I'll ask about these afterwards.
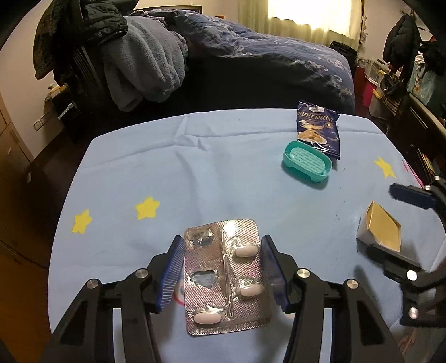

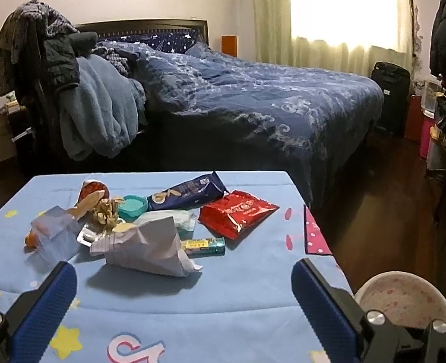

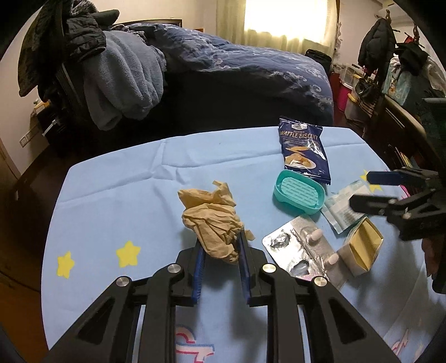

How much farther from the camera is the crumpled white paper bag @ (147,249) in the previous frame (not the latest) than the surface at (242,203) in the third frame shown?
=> 11.0 cm.
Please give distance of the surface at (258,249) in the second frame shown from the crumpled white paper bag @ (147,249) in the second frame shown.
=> 14.5 cm.
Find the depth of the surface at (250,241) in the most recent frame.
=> 13.4 cm.
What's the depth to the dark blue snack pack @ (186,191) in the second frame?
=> 43.7 cm.
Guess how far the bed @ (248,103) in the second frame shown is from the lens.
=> 82.5 cm.
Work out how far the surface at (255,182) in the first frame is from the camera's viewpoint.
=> 16.3 cm.
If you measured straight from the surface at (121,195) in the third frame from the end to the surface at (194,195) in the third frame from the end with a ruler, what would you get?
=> 7.6 cm.
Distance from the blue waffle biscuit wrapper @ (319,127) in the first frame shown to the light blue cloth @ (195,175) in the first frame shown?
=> 17.8 cm.
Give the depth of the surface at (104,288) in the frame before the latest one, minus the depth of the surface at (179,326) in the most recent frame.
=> 17.7 cm.
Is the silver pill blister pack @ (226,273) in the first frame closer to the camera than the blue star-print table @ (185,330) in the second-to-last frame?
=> Yes.
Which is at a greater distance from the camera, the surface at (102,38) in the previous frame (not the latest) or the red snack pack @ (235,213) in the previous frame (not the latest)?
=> The surface at (102,38) in the previous frame (not the latest).
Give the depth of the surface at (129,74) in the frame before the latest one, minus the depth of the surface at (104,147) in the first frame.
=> 77.9 cm.
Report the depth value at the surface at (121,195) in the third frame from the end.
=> 15.4 cm.
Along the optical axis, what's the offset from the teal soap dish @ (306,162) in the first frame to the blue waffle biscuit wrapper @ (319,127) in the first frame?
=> 4.0 cm.
